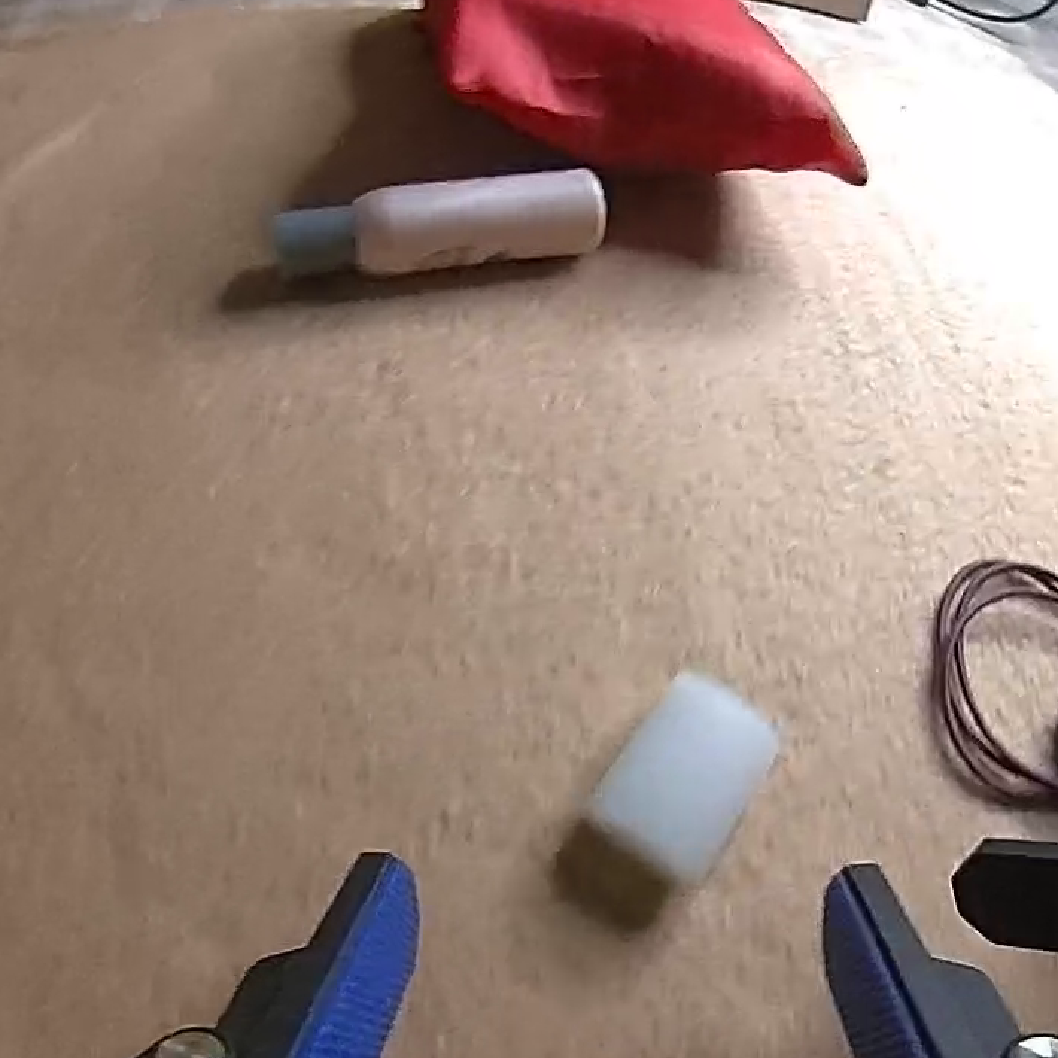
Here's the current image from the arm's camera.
Prompt: Which way would you flick the small white bottle at x=493, y=218, left or right from the camera's view, to widen its gap to the small pale translucent block at x=675, y=790?
Response: left

Prompt: Sweeping the small pale translucent block at x=675, y=790 farther from the small white bottle at x=493, y=218: fingers go on which side of the small pale translucent block at x=675, y=790, left or right, in the camera view?
Response: left

Prompt: If you crop this photo from the bottom edge upward, is the small pale translucent block at x=675, y=790 the last of the two to be cut away, compared with the small white bottle at x=493, y=218?
Response: no

